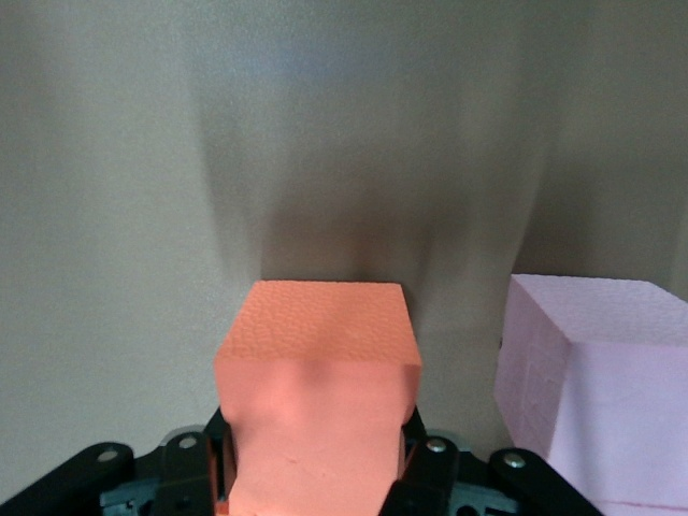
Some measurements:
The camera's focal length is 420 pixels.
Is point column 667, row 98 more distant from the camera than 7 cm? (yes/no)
Yes
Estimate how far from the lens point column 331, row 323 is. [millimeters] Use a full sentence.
The z-distance from the camera to point column 331, row 323 is 135 mm.
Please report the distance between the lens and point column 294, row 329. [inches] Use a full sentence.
The distance between the lens and point column 294, row 329 is 5 in.
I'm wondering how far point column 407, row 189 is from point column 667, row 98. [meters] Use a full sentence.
In the real scene, point column 667, row 98 and point column 407, row 189 are separated by 0.10 m, point to point.
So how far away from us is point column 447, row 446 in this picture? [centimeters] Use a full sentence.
Point column 447, row 446 is at a depth of 11 cm.
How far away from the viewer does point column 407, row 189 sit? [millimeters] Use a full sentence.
From the viewpoint of this photo, point column 407, row 189 is 166 mm away.
